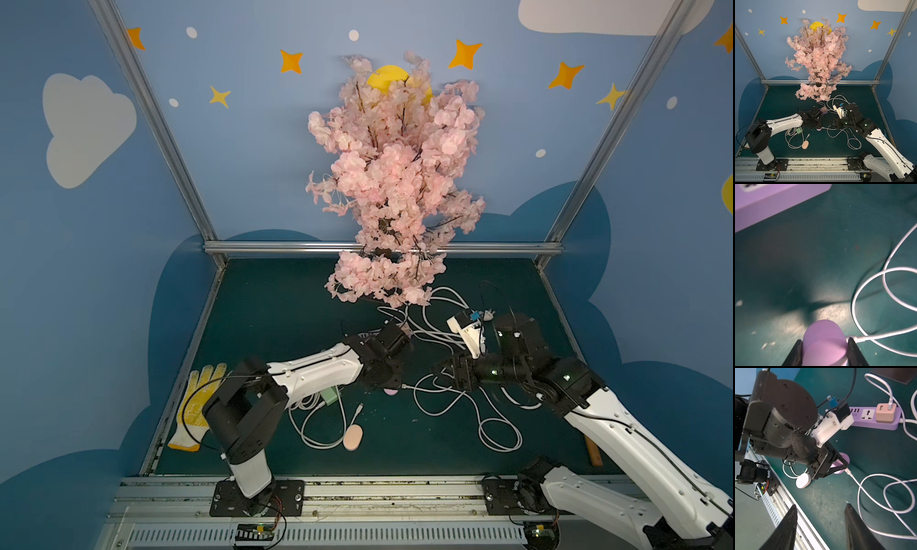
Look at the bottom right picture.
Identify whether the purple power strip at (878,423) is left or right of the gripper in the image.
right
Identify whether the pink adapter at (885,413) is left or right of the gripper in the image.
right
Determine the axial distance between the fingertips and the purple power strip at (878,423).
24.4 centimetres
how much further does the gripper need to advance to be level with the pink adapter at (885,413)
21.3 centimetres
